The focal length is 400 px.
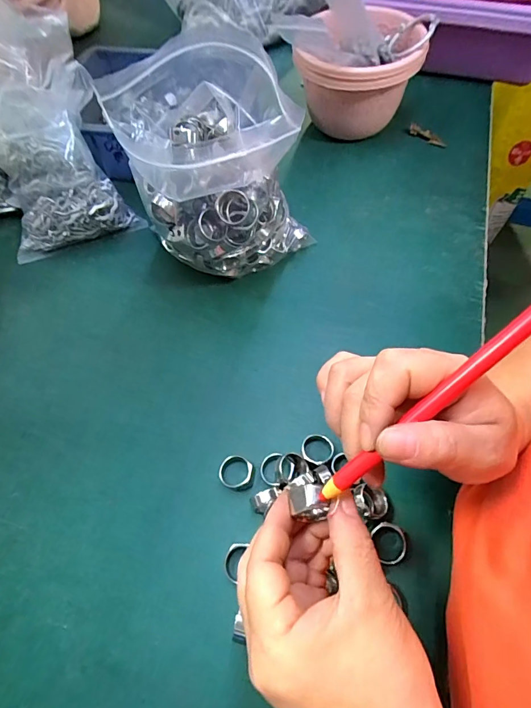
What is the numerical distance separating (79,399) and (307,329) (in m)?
0.219

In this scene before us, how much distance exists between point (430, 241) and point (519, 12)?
281 mm

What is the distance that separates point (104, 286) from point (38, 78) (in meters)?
0.211

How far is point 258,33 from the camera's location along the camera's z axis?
0.647 meters

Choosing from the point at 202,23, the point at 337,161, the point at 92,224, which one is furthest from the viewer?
the point at 202,23

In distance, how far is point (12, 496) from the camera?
322 millimetres

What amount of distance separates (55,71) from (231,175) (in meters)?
0.253

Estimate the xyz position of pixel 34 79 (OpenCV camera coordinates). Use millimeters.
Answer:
(-230, -273, 401)

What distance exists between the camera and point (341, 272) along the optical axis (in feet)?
1.397

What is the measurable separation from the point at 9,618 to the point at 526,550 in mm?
329

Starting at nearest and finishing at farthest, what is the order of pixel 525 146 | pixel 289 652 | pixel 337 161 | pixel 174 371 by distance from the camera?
pixel 289 652, pixel 174 371, pixel 337 161, pixel 525 146

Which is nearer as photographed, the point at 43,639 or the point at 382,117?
the point at 43,639

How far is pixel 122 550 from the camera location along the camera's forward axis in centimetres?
29.9

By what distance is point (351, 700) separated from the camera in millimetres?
155

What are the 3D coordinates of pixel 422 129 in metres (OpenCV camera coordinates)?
(0.198, -0.283, 0.507)

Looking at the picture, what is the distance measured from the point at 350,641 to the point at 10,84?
1.709 ft

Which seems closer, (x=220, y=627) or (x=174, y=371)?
(x=220, y=627)

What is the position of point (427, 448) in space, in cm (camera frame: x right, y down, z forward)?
(6.9, 4.1, 17.2)

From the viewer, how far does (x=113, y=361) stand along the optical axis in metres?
0.381

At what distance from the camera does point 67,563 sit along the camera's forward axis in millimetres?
296

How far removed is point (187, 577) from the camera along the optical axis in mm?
291

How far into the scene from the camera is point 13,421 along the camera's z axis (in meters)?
0.355
